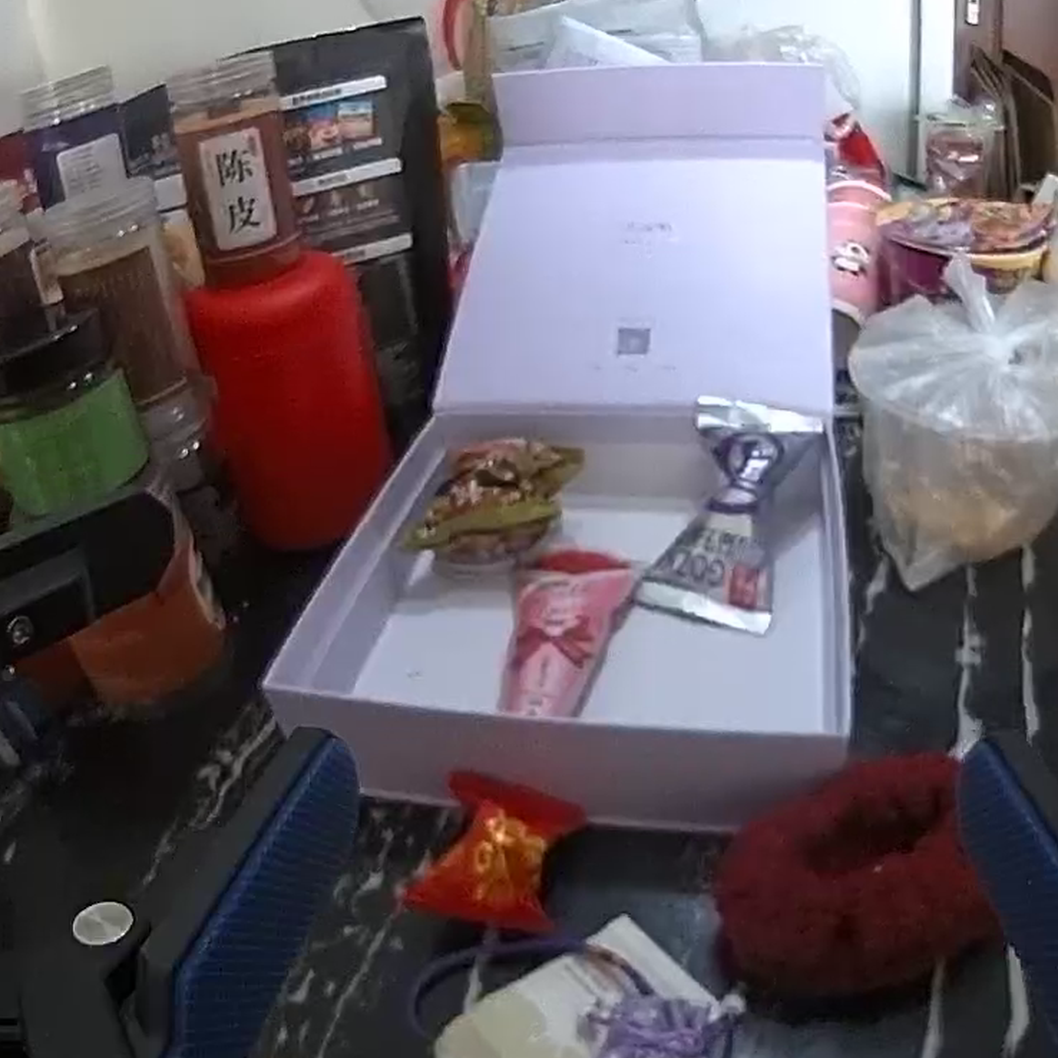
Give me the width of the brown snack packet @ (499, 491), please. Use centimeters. Best guess: 6.0 cm.
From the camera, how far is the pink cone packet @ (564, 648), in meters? I'd estimate 0.389 m.
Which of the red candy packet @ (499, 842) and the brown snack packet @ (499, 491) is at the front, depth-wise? The nearer one is the red candy packet.
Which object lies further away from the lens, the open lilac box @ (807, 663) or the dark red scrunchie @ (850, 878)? Probably the open lilac box.
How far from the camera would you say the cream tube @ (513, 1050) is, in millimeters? The camera is 229 mm from the cream tube @ (513, 1050).
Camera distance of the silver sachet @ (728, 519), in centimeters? About 41.9 cm from the camera.
